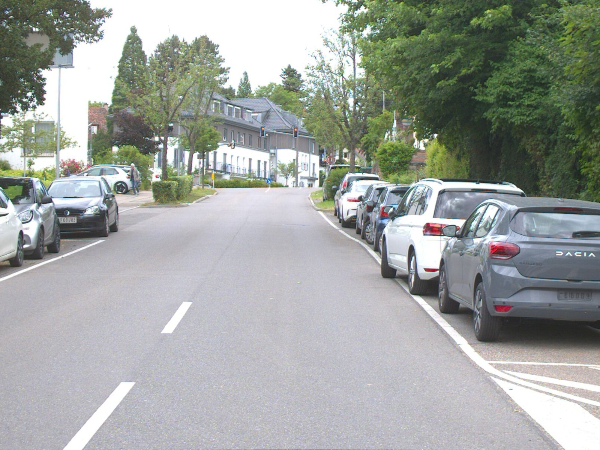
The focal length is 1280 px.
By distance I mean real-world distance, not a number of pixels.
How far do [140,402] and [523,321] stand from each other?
548cm

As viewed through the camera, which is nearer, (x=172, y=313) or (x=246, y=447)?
(x=246, y=447)

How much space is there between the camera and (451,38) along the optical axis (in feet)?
93.7

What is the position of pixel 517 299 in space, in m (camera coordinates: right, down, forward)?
(2.19, 0.75, 12.92)

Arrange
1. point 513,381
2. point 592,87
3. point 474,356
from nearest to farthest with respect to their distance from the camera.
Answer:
point 513,381, point 474,356, point 592,87

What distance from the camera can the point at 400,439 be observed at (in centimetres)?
839

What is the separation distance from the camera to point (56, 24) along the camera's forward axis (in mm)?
25123

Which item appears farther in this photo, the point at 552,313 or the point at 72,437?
the point at 552,313

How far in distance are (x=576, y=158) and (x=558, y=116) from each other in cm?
125

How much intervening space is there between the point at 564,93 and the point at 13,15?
35.3 feet

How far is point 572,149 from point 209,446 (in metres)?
19.0

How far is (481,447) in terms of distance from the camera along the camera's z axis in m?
8.21

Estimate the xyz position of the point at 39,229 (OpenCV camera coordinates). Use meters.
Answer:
(-4.78, 0.08, 23.58)

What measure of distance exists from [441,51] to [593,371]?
19649 millimetres

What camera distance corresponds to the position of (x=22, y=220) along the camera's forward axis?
2119cm

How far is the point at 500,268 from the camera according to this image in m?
13.0

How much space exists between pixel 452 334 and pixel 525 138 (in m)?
17.7

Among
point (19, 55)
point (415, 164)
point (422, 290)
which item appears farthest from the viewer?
point (415, 164)

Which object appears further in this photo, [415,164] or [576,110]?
[415,164]

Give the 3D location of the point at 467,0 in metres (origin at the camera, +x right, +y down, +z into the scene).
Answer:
(3.75, -4.98, 28.68)

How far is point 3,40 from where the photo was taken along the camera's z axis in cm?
2436

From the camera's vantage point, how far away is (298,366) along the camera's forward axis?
37.8 ft

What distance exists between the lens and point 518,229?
13.4m
